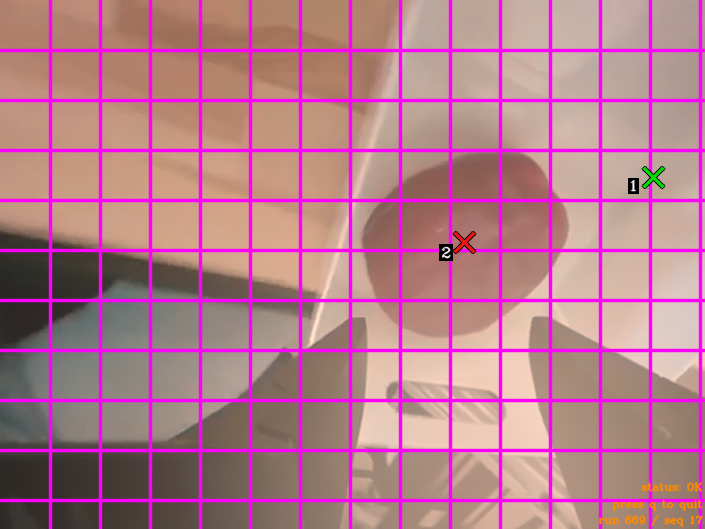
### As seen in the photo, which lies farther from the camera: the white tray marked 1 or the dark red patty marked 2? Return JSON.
{"estimate": "white tray"}

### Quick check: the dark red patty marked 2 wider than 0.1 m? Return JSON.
{"estimate": false}

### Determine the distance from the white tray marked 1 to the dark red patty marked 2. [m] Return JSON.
{"estimate_m": 0.101}

